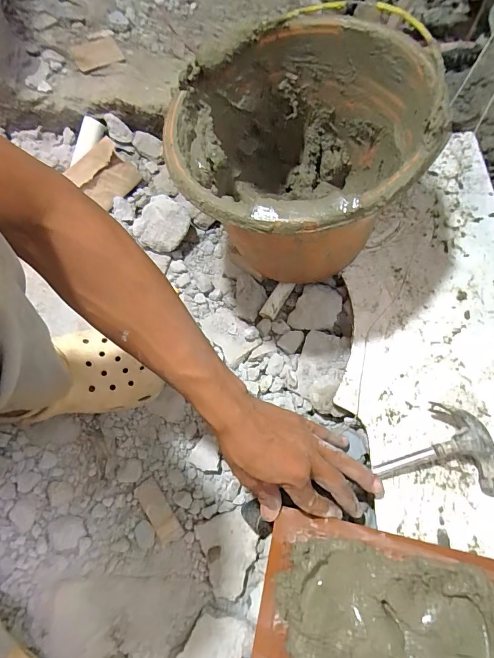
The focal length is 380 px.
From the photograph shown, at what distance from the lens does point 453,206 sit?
0.526m

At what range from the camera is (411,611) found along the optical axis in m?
0.342

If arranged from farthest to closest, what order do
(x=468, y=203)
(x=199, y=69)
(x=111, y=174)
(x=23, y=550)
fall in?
(x=111, y=174)
(x=468, y=203)
(x=23, y=550)
(x=199, y=69)

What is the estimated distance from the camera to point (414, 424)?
42.1cm

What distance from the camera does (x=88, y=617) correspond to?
1.380ft

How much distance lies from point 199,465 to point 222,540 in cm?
8.9

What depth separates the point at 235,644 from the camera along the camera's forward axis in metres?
0.385

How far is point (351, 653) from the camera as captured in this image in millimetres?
323

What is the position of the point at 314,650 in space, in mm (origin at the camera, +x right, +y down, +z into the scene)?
(61, 292, 340)

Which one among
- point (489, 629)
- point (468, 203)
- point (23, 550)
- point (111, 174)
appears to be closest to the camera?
point (489, 629)

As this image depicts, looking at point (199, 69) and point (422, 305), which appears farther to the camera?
point (422, 305)

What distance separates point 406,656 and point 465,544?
11.3 cm

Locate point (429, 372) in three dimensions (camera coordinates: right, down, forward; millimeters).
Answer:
(216, 52, 443)

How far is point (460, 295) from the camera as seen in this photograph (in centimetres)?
47.1

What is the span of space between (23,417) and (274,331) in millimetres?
330

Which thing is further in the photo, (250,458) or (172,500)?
(172,500)

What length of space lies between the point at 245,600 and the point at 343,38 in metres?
0.639

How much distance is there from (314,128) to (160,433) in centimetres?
46.7

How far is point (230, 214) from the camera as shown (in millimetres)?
334

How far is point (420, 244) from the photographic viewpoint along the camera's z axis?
0.510m

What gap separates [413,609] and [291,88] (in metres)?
0.581

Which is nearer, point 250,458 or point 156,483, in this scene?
point 250,458

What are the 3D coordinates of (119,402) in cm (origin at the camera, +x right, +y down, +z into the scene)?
(-16.4, 9.4, 48.4)
